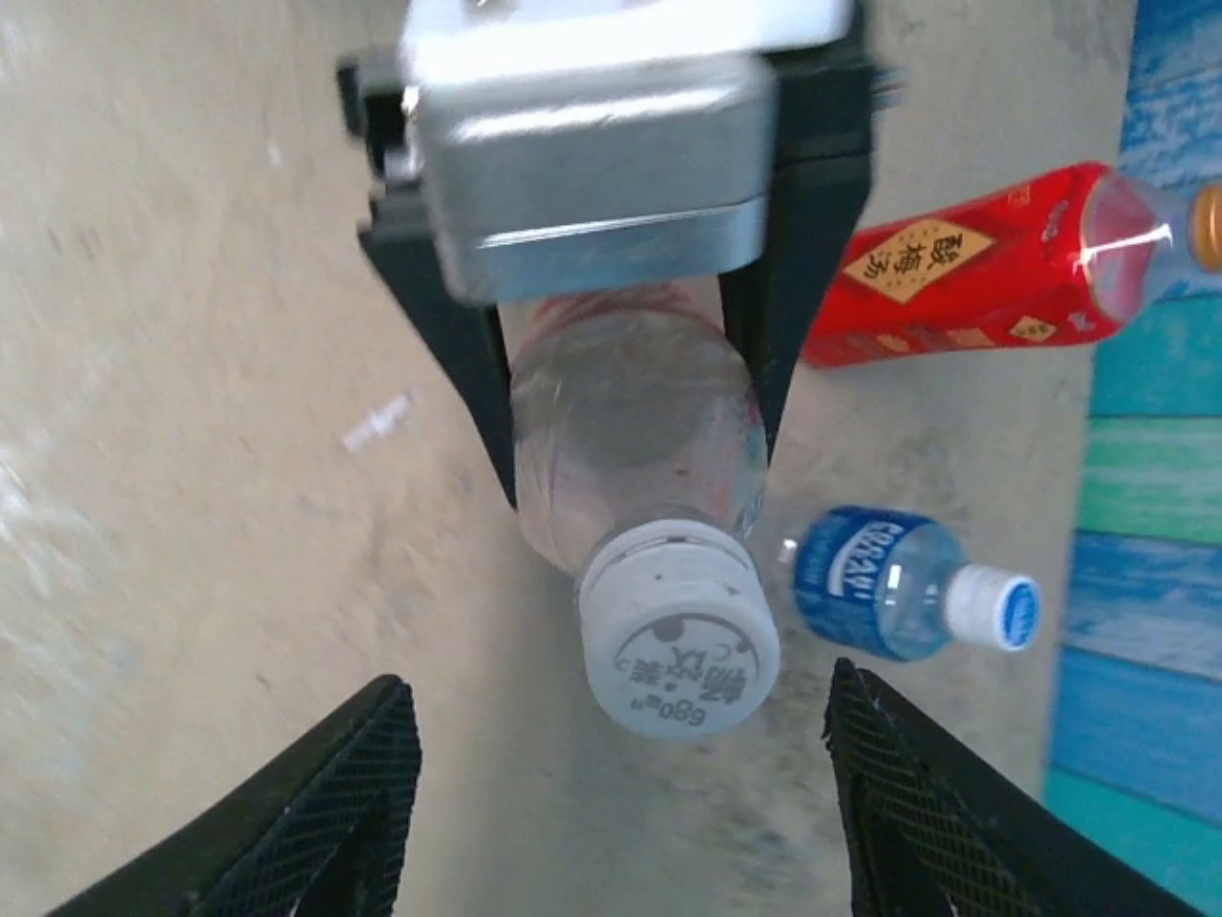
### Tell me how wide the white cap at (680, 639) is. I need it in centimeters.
Probably around 2.8 cm.

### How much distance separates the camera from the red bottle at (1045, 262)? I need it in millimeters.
Its depth is about 283 mm.

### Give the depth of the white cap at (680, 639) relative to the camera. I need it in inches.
It's roughly 4.2 in from the lens.

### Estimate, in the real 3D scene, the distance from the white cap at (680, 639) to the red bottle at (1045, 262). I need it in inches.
Straight line: 10.0 in.

